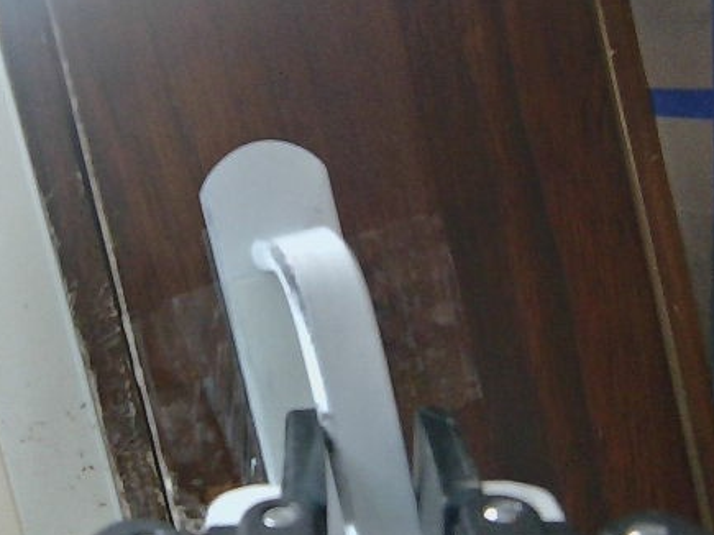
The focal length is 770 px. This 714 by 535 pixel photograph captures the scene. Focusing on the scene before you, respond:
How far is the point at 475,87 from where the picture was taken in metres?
0.253

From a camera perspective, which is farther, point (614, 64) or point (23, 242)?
point (614, 64)

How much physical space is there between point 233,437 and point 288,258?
0.075 meters

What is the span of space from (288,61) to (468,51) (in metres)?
0.076

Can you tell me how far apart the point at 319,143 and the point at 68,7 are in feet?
0.236

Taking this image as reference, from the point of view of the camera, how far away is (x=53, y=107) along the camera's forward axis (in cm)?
21.1

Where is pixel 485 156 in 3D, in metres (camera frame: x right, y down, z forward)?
(0.042, -0.036, 0.254)

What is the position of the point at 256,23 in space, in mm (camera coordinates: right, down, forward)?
(-26, -64, 199)

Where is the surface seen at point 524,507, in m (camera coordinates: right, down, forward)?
(0.024, 0.034, 0.112)

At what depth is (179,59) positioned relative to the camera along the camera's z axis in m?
0.195

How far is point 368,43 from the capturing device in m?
0.208

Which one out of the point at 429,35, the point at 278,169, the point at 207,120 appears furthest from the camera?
the point at 429,35

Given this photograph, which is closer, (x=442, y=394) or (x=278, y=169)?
(x=278, y=169)

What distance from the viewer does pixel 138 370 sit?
213 mm

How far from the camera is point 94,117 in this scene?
19.3cm

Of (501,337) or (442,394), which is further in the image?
(501,337)

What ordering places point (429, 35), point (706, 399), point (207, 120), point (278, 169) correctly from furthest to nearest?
point (706, 399) > point (429, 35) > point (207, 120) > point (278, 169)

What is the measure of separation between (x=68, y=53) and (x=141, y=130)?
26 millimetres

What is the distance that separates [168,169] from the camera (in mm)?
197

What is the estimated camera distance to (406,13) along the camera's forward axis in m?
0.245

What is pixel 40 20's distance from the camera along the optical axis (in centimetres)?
20.9

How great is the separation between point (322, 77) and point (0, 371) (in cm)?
12.2

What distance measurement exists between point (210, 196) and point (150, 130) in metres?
0.034
